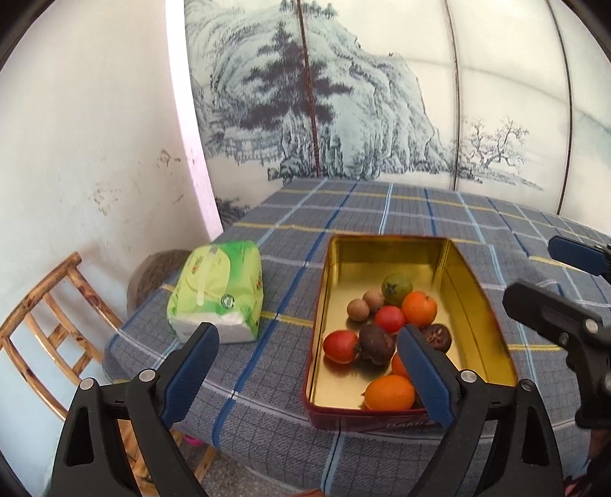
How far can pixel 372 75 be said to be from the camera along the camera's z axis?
1.964 ft

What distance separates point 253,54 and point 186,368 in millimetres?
936

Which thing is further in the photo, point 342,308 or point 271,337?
point 342,308

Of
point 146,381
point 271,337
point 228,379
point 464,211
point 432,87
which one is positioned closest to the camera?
point 146,381

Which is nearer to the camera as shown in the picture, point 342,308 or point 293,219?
point 342,308

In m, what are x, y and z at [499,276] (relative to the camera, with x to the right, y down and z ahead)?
(0.301, 0.040, 0.283)

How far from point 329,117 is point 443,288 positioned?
664mm

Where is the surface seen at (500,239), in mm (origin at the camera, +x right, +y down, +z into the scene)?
(393, -22, 368)

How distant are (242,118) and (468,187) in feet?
2.822

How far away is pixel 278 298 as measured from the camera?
0.303 meters

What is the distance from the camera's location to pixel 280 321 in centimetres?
26.9

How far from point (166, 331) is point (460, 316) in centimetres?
37.0

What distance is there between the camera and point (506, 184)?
60.4cm

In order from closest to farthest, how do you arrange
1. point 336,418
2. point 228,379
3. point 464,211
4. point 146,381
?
point 146,381 → point 336,418 → point 228,379 → point 464,211

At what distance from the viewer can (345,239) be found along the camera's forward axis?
0.327 meters

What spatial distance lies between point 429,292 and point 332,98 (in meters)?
0.682

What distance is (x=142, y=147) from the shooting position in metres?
0.705

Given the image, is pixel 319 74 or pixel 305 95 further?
pixel 305 95

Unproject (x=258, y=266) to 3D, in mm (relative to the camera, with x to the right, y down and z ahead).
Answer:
(-60, 23, 300)

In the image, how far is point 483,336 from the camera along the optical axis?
0.607ft

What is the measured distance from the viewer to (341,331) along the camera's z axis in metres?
0.214

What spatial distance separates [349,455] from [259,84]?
0.957 meters

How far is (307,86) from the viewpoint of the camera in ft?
2.206
